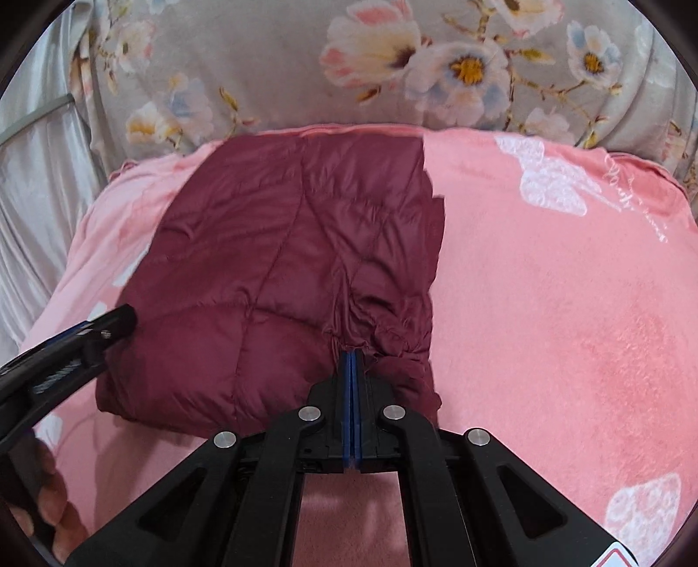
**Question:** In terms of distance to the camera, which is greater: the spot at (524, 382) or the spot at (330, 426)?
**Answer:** the spot at (524, 382)

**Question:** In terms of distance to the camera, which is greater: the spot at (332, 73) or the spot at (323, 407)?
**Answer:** the spot at (332, 73)

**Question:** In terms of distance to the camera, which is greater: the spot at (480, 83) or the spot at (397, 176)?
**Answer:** the spot at (480, 83)

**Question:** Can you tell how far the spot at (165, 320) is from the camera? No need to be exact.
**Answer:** roughly 12 cm

